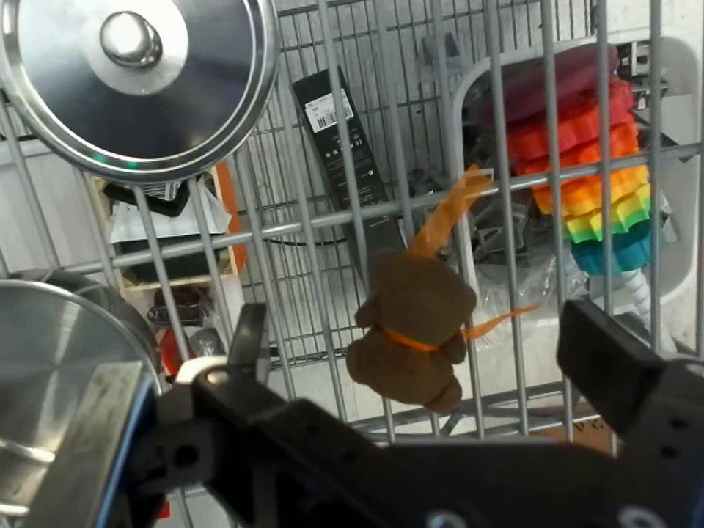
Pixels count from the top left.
| closer to camera (the pot at x=19, y=389 vs point x=362, y=495) | point x=362, y=495 |
| closer to camera (point x=396, y=507 vs the doll at x=419, y=300) | point x=396, y=507 |
| closer to camera (point x=595, y=385 vs point x=525, y=457) | point x=525, y=457 |
